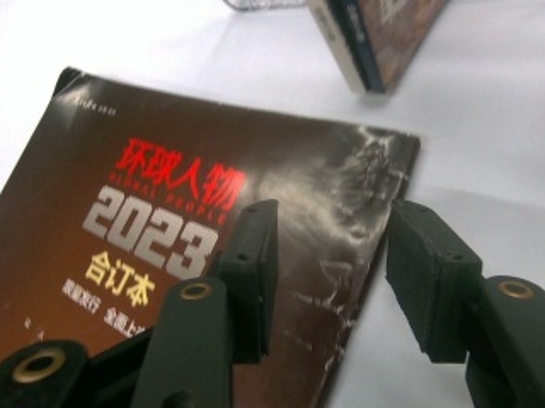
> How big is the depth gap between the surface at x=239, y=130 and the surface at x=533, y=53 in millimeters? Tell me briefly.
Estimated 41 millimeters.
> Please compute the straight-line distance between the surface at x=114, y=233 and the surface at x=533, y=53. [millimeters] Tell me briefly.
It comes to 184 millimeters.
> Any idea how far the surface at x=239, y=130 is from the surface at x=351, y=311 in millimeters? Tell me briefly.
They're about 92 millimeters apart.
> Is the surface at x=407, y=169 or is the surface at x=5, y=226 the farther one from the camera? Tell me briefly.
The surface at x=5, y=226 is more distant.
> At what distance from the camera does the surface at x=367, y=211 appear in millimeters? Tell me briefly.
Roughly 126 millimeters.
